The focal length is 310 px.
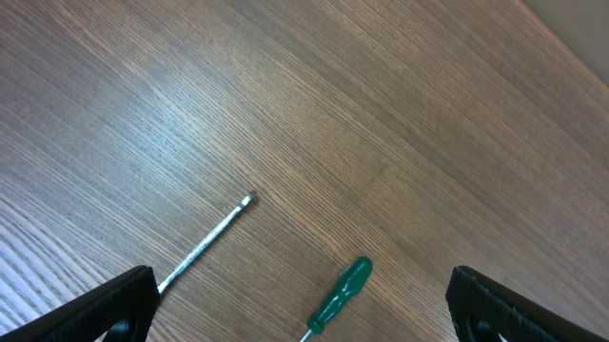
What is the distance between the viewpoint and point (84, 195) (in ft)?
0.767

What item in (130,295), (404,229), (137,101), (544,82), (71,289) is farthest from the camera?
(544,82)

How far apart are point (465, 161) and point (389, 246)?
123 millimetres

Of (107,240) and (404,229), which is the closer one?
(107,240)

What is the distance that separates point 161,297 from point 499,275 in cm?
31.0

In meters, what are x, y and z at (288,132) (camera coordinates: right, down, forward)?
(-0.015, -0.035, 0.279)

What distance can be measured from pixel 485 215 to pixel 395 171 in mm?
107

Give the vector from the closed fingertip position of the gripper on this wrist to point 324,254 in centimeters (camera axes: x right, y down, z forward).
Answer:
(1.8, 3.8, 17.2)

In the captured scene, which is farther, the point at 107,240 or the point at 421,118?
the point at 421,118

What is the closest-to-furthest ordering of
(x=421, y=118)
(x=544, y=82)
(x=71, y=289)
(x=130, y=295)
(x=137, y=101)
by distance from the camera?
(x=130, y=295) < (x=71, y=289) < (x=137, y=101) < (x=421, y=118) < (x=544, y=82)

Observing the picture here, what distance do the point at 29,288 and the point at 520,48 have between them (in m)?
0.524

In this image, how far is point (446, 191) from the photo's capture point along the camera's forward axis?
30.6 centimetres

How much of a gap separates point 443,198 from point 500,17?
9.31 inches

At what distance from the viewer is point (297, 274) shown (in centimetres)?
26.0

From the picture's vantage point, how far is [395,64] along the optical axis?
1.042ft

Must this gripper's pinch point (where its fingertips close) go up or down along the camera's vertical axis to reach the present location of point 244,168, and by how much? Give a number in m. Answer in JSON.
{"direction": "up", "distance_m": 0.036}

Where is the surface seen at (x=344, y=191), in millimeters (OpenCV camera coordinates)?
(36, 18, 282)

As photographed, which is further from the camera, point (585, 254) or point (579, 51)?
point (579, 51)

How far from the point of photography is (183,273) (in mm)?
240

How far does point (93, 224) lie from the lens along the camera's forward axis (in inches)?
9.13

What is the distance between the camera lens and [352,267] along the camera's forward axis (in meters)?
0.259

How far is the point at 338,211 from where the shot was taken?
0.277m

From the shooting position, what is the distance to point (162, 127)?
0.837ft

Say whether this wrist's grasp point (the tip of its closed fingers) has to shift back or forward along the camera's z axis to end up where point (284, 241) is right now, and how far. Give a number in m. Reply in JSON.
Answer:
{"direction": "forward", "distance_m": 0.166}

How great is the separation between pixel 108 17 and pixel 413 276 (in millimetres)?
352

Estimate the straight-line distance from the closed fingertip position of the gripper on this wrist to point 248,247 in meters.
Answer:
0.168

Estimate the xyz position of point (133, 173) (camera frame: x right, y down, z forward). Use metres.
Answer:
(-0.136, 0.001, 0.244)
